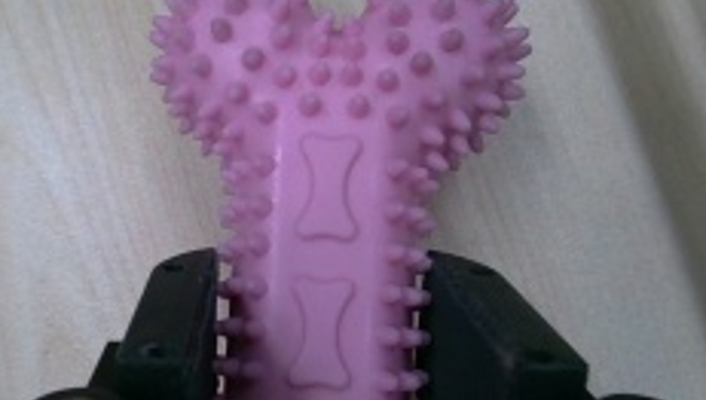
Of the spot at [404, 325] and the spot at [640, 239], is the latter farther from the camera?
[a] Yes
[b] No
[a]

Depth estimate for the spot at [686, 16], please.
[a] 14.0 cm
[b] 24.8 cm
[c] 44.0 cm
[d] 7.9 cm
[a]

How far away from the viewer does the spot at [32, 172] sit?
[a] 8.3 cm
[b] 12.9 cm
[b]

The spot at [365, 233] — depth?
[a] 8.3 cm
[b] 4.7 cm
[a]

Is the gap between the camera and the spot at [582, 47] smaller than 25 cm?
[a] No
[b] Yes
[b]

camera to the spot at [77, 108] distance pls
[a] 24.7 cm
[b] 13.3 cm
[c] 45.9 cm
[b]

Find the distance between the spot at [640, 239] and the spot at [582, 47].
[a] 2.1 cm
[b] 3.8 cm
[b]

From the spot at [404, 325], how far is the spot at [365, 233]?
[a] 2.7 cm
[b] 1.3 cm
[b]

